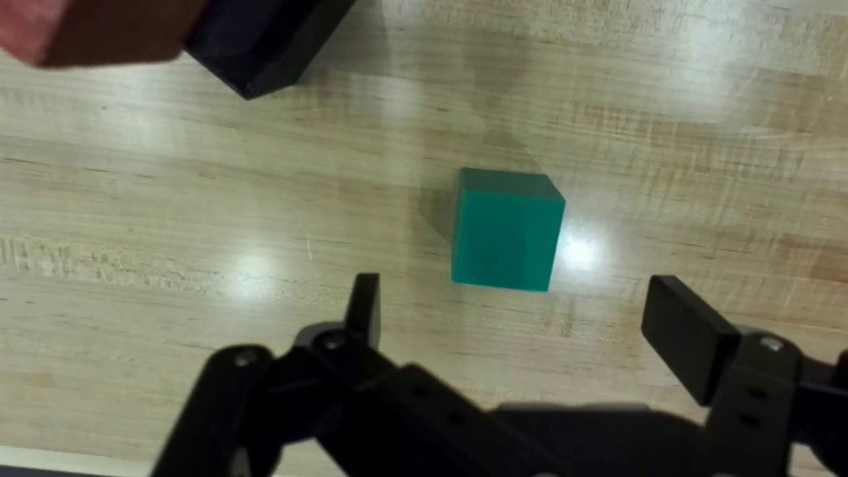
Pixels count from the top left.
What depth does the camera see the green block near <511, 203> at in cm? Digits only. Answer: 20.9
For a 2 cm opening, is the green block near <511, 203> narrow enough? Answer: no
